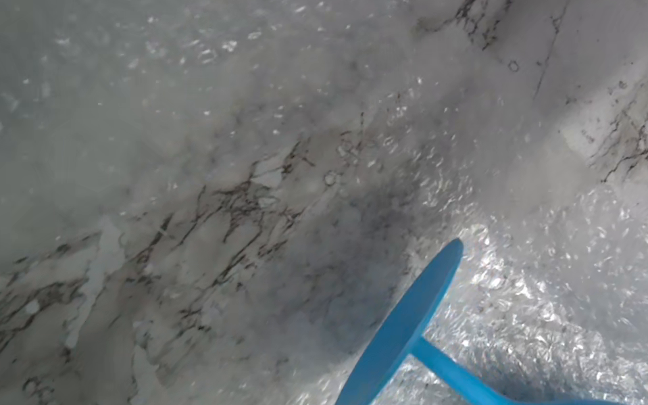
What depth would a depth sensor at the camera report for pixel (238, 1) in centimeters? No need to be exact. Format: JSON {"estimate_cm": 21}
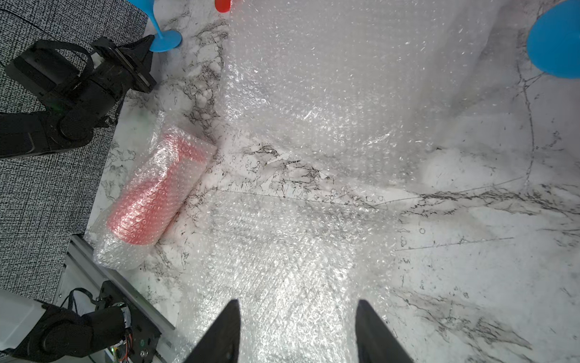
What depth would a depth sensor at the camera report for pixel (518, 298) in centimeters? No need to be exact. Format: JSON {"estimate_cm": 21}
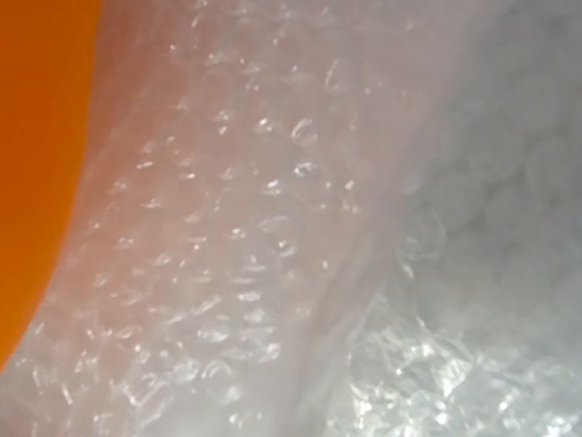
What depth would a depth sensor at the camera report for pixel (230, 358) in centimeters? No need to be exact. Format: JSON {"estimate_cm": 15}
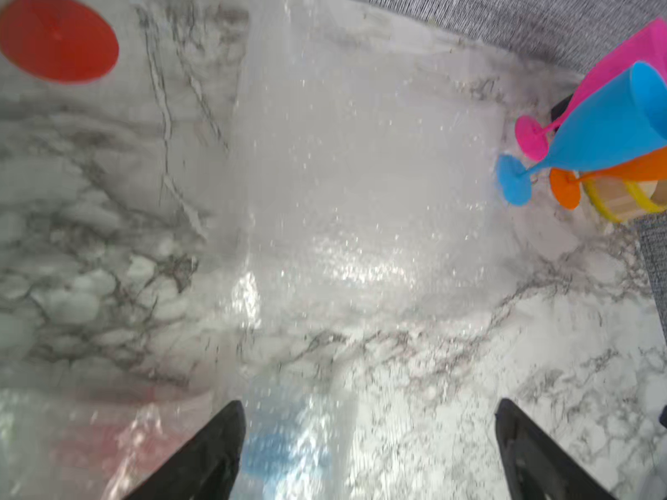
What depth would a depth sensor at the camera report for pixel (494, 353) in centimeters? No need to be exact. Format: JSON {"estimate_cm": 32}
